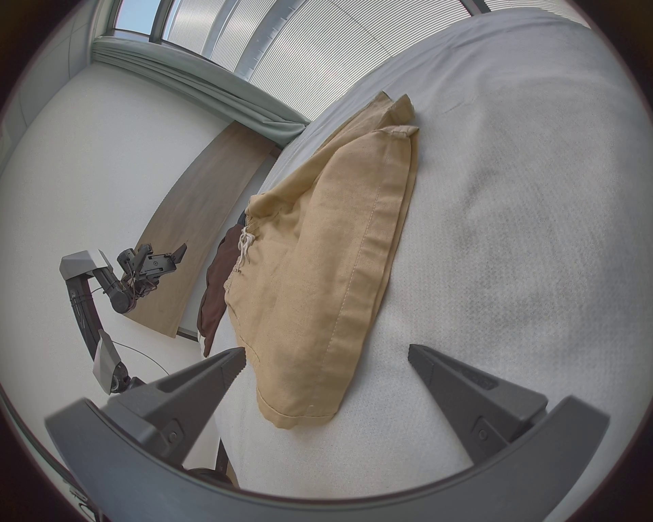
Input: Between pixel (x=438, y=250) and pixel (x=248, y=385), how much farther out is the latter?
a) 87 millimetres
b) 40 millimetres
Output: a)
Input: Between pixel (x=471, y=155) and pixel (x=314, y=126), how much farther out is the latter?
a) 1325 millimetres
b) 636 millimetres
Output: b)
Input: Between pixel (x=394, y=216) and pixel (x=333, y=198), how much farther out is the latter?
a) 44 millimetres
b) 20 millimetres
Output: b)
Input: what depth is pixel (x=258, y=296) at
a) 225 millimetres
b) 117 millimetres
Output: a)
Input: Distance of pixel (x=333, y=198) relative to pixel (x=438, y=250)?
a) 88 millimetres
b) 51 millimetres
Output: a)
